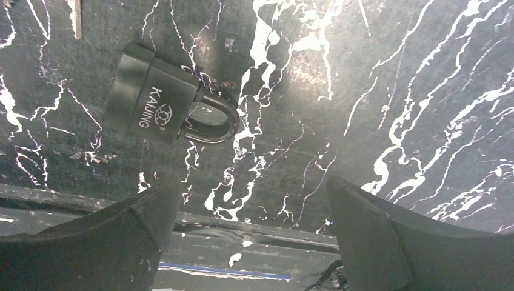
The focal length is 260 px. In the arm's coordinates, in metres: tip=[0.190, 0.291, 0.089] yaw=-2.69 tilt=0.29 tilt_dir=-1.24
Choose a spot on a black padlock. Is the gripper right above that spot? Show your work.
Black padlock: pixel (154, 92)
Where the gripper would land: (243, 120)
Offset right in the picture ≈ -0.055 m
Offset up in the picture ≈ 0.036 m
Picture right, in the arm's axes = (cos(yaw), sin(yaw)) = (cos(-2.69), sin(-2.69)) = (-0.900, -0.436)
Picture up, in the arm's axes = (-sin(yaw), cos(yaw)) = (0.436, -0.900)
Move = offset right × picture right + offset up × picture up = -0.055 × (-0.900, -0.436) + 0.036 × (0.436, -0.900) = (0.065, -0.008) m
Target = tip + move = (0.190, 0.291) + (0.065, -0.008) = (0.255, 0.283) m
Distance to move = √(0.065² + (-0.008)²) = 0.065 m
Lined up (within 0.02 m)? 0.065 ≥ 0.02, so no
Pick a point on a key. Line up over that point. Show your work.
Key: pixel (77, 17)
Where the gripper would land: (243, 120)
Offset right in the picture ≈ -0.099 m
Offset up in the picture ≈ 0.075 m
Picture right, in the arm's axes = (cos(yaw), sin(yaw)) = (cos(-2.69), sin(-2.69)) = (-0.900, -0.436)
Picture up, in the arm's axes = (-sin(yaw), cos(yaw)) = (0.436, -0.900)
Move = offset right × picture right + offset up × picture up = -0.099 × (-0.900, -0.436) + 0.075 × (0.436, -0.900) = (0.122, -0.024) m
Target = tip + move = (0.190, 0.291) + (0.122, -0.024) = (0.312, 0.267) m
Distance to move = √(0.122² + (-0.024)²) = 0.124 m
Lined up before the move (within 0.02 m)? 0.124 ≥ 0.02, so no
